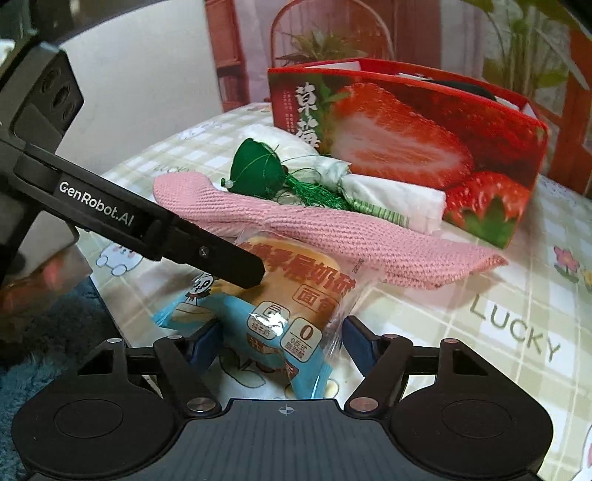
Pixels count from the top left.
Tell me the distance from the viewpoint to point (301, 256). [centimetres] 15.3 cm
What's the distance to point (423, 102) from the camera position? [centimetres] 18.3 cm
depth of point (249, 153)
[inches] 9.5 in
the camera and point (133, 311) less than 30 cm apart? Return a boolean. true
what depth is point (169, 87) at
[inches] 37.4 in
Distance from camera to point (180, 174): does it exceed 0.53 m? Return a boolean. false
